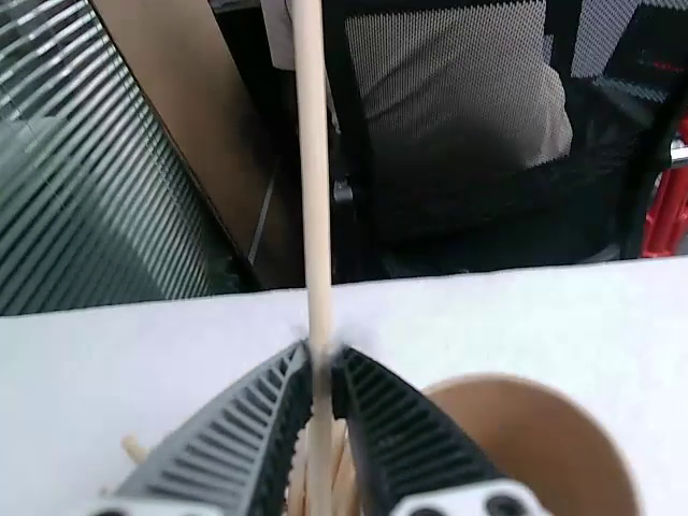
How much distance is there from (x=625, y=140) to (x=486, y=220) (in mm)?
193

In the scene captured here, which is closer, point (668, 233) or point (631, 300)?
point (631, 300)

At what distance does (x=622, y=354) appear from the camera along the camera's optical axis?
0.350 metres

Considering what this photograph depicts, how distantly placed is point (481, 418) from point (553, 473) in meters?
0.029

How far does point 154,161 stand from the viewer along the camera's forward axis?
920 millimetres

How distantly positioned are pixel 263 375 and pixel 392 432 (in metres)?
0.032

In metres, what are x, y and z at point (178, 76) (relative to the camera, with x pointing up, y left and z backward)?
(0.344, 0.303, -0.967)

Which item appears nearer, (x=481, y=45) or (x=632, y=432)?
(x=632, y=432)

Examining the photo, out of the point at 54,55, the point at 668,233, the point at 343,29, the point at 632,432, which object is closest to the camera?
the point at 632,432

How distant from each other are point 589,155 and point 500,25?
0.207 metres

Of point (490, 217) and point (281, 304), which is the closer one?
point (281, 304)

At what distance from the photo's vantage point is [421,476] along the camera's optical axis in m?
0.085

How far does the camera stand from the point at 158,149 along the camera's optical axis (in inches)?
36.58

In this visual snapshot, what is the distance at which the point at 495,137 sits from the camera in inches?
24.81

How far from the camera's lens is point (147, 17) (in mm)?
877

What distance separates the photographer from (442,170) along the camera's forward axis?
65.7 cm

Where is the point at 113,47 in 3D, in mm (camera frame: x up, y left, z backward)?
(336, 362, -810)

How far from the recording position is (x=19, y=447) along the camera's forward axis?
0.363 meters

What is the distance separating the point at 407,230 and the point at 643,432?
1.263 feet

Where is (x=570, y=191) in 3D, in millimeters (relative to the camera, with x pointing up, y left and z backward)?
(79, -314, -651)

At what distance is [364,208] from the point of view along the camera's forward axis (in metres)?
0.663

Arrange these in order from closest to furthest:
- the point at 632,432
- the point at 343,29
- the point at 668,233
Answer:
the point at 632,432
the point at 343,29
the point at 668,233

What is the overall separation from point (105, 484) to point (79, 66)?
64.9cm
